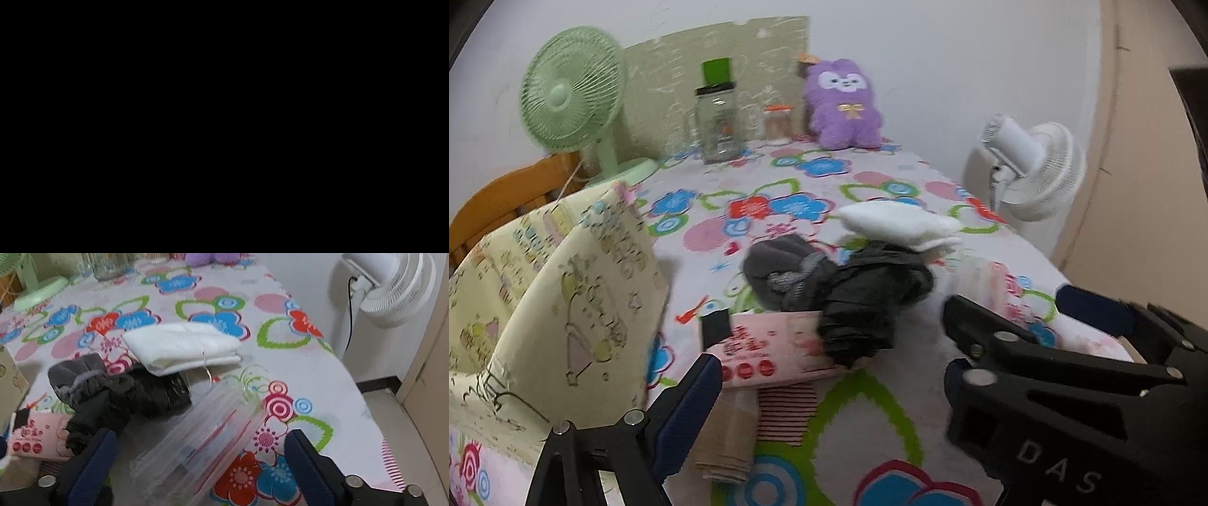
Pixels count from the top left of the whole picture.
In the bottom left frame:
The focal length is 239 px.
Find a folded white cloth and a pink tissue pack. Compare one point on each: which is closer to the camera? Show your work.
Folded white cloth: at (183, 346), depth ≈ 17.8 cm
Pink tissue pack: at (36, 437), depth ≈ 15.1 cm
Depths: 15.1 < 17.8
Closer: pink tissue pack
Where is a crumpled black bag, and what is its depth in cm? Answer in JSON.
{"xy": [141, 398], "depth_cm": 15.9}
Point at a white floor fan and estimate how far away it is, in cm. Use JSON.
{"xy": [391, 277], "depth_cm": 42.2}
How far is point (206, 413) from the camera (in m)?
0.166
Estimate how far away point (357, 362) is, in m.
0.893
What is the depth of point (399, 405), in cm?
94.0
